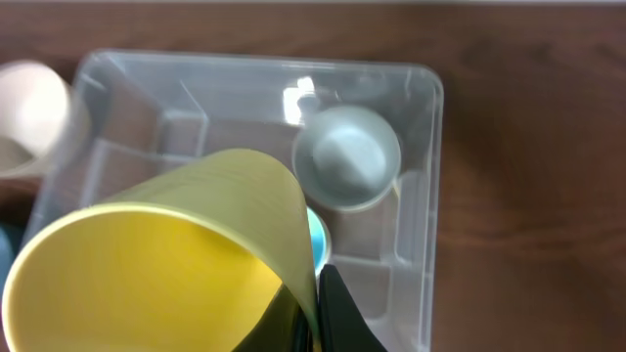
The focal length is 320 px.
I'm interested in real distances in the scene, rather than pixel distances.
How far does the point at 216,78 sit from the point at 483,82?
0.346m

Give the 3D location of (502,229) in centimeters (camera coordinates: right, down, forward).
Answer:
(23.2, 6.6, 38.1)

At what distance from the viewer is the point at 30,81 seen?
1.561 feet

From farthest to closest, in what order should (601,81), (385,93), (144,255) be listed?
(601,81) → (385,93) → (144,255)

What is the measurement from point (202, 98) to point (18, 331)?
35.6 cm

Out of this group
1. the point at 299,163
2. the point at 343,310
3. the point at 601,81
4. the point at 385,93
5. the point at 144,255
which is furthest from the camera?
the point at 601,81

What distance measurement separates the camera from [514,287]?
14.38 inches

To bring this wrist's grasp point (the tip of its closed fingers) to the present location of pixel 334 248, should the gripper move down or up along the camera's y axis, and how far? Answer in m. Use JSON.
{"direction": "down", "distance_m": 0.059}

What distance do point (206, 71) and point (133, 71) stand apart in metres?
0.095

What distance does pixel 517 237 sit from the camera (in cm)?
37.7

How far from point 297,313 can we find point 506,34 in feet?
1.677

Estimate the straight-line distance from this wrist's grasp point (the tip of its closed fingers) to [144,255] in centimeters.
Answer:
7.0

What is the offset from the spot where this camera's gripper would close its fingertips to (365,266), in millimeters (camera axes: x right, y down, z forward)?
(69, 79, 298)

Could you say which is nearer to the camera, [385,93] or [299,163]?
[385,93]

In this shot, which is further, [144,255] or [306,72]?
[306,72]

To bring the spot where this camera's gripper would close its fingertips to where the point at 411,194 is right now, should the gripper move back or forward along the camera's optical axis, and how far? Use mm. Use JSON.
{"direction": "forward", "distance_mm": 217}

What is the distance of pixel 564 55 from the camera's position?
418 millimetres

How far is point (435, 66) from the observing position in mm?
440

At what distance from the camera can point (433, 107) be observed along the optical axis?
0.943ft

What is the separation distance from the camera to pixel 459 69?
1.423ft

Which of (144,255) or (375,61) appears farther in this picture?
(375,61)

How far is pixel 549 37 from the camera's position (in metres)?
0.426

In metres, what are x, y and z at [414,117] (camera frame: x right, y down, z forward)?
(0.112, -0.061, 0.340)

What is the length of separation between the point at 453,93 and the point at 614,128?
0.637 ft

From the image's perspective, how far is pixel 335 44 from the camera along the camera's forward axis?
1.541 feet

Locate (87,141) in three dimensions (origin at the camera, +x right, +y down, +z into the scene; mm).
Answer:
(-250, -37, 353)

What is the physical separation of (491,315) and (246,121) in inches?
15.48
